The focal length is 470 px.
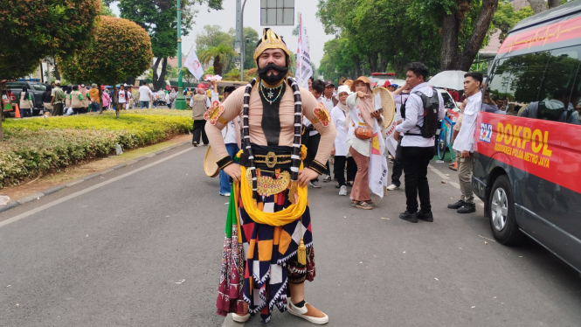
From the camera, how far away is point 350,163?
8211 millimetres

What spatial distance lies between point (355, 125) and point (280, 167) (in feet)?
12.9

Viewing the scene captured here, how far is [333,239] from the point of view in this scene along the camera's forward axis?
5359mm

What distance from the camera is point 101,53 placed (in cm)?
1521

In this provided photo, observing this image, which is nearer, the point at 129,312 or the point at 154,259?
the point at 129,312

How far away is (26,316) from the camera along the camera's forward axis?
11.2 ft

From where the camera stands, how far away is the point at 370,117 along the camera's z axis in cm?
682

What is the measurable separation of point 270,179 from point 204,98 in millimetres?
10529

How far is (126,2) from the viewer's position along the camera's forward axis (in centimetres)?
4466

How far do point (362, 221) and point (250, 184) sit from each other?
131 inches

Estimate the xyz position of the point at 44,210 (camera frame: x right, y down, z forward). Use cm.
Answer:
(-335, 64, 639)

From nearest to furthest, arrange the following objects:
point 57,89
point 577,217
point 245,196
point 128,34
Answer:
point 245,196, point 577,217, point 128,34, point 57,89

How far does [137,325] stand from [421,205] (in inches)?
163

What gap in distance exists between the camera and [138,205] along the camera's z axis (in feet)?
22.3

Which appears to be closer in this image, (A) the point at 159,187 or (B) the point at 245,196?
(B) the point at 245,196

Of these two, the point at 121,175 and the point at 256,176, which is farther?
the point at 121,175

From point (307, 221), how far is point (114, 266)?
2183mm

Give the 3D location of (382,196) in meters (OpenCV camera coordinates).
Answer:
(1.34, 0.48, 6.81)

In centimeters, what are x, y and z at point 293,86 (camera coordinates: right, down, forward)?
(2, -53, 322)

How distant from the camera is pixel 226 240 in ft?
10.6

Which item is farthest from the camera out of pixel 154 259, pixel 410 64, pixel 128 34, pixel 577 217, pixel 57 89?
pixel 57 89

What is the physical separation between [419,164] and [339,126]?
2245 millimetres

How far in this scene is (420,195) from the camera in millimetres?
6191
